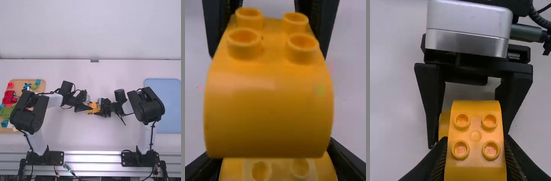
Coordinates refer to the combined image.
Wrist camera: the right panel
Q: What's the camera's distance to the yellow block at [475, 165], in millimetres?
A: That's 78 mm.
